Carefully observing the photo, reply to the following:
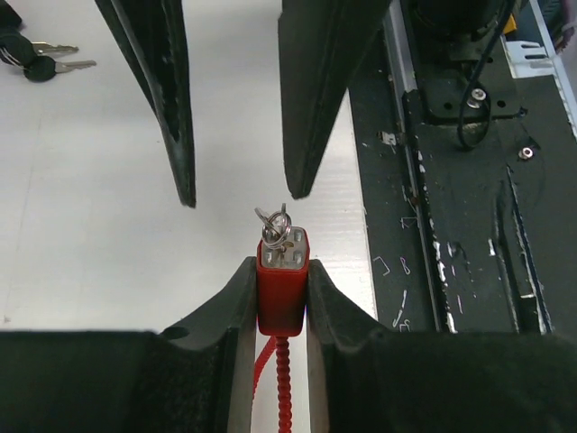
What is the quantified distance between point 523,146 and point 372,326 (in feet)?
0.794

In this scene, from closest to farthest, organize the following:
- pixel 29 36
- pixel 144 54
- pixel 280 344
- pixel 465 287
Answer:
pixel 144 54 < pixel 280 344 < pixel 465 287 < pixel 29 36

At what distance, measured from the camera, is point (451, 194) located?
0.803ft

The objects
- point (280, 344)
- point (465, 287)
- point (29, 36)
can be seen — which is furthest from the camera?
point (29, 36)

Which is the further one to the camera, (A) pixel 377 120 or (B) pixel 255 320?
(A) pixel 377 120

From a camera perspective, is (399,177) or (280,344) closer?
(280,344)

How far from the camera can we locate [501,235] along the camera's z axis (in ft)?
0.774

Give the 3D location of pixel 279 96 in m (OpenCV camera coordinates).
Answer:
(-0.008, -0.096, 0.271)

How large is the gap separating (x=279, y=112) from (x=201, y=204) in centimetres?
9.2

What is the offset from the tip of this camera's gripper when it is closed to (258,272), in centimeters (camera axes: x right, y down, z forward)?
(-0.7, -0.1, -2.8)

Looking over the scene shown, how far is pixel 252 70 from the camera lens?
0.279 m

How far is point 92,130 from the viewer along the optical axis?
263mm

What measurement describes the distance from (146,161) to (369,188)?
16.6 centimetres

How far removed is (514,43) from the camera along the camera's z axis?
11.26 inches

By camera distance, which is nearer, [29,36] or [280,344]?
[280,344]

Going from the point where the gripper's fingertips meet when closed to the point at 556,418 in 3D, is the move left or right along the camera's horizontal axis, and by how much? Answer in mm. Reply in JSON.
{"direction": "right", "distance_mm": 26}

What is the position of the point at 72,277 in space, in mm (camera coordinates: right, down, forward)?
(-144, 37, 230)

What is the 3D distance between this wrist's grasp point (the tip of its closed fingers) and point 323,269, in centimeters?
2.7

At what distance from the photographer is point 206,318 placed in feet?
0.275

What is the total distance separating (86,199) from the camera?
24.6cm

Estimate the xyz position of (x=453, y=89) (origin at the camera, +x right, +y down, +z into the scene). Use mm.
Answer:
(123, -99, 263)

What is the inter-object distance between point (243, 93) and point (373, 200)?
0.427ft

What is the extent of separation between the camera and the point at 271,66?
0.280m

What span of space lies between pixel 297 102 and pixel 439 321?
0.614ft

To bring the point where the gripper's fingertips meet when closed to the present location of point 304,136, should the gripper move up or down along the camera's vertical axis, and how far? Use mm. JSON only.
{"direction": "up", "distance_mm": 44}

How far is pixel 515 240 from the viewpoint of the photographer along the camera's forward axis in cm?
23.4

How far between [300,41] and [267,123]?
167 mm
